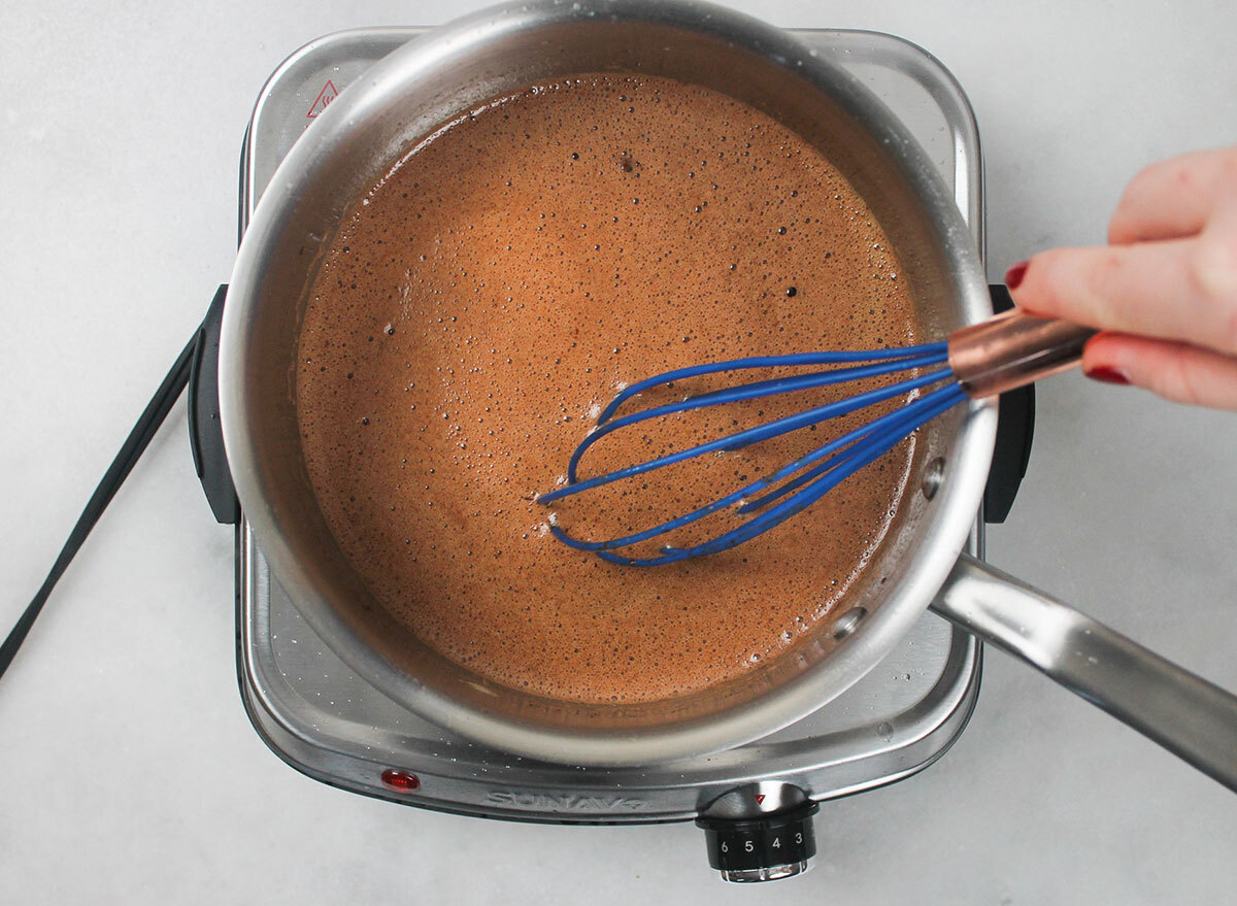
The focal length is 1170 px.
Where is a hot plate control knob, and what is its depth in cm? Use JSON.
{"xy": [761, 844], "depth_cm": 38.6}
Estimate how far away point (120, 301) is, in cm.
45.8
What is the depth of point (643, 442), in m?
0.367
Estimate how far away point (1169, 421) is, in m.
0.467
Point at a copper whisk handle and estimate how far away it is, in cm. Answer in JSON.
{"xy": [1013, 351], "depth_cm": 28.6}
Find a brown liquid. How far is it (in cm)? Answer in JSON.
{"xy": [549, 342], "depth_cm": 36.4}
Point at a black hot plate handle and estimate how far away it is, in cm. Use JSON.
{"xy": [1008, 435], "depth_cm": 37.9}
